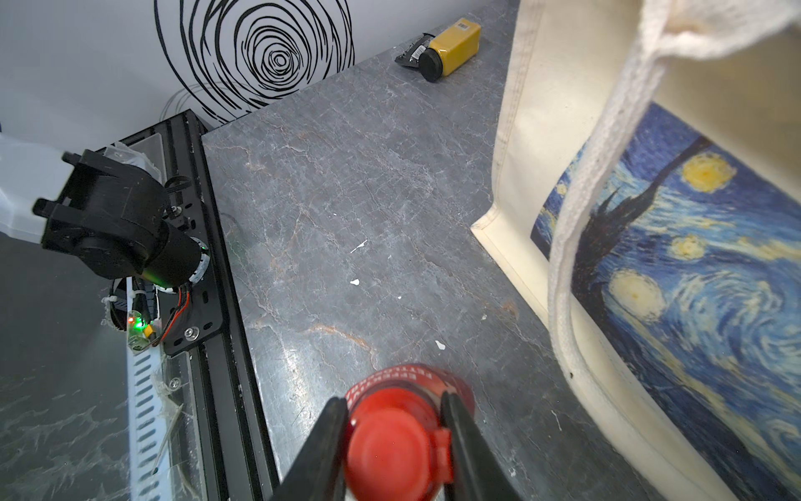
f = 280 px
1. What's the actual width across the bottle at 454,46? Write numbers in words.
fifty-four millimetres
2. I want to know how far the bottle at 454,46 is from the camera. Write numbers in words.
four hundred thirty-eight millimetres
